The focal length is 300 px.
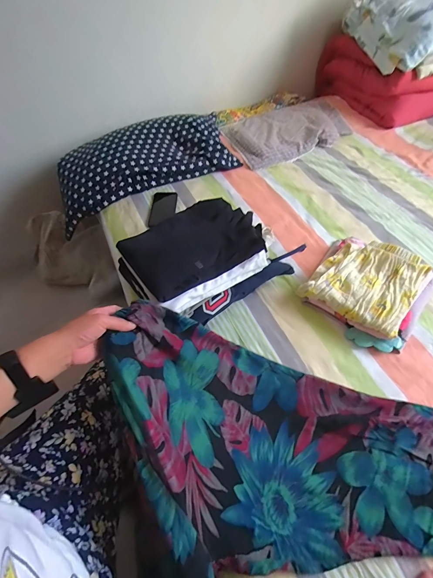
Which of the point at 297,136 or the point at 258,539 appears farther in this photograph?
the point at 297,136

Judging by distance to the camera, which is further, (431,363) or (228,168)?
(228,168)

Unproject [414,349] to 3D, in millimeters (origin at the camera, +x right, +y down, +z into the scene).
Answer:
(419, 129, 632)

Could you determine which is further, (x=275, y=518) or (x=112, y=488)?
(x=112, y=488)

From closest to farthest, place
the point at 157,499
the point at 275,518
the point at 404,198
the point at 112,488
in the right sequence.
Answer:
the point at 157,499 → the point at 275,518 → the point at 112,488 → the point at 404,198

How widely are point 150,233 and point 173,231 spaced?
0.177ft

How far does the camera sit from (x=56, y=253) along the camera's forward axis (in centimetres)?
123.4

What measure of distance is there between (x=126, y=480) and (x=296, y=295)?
0.524 meters

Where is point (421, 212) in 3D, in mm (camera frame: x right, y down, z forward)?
(607, -225, 882)

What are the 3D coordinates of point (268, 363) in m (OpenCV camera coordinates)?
(0.105, 0.150, 0.600)

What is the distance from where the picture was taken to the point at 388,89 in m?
1.111

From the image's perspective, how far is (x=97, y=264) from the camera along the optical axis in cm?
130.6

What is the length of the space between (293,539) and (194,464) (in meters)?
0.185

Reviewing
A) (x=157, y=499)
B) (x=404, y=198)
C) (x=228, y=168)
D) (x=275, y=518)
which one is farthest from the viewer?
(x=228, y=168)

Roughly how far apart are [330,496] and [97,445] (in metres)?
0.402

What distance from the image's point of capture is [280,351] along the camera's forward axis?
0.657 m

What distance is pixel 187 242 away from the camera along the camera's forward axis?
2.221 feet

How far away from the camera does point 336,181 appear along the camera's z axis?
3.335 feet

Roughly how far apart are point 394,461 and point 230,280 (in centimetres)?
44.7

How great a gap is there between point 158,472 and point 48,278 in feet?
3.888

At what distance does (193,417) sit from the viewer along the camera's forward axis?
1.624ft

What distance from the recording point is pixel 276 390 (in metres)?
0.574

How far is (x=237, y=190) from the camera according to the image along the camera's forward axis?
999 millimetres
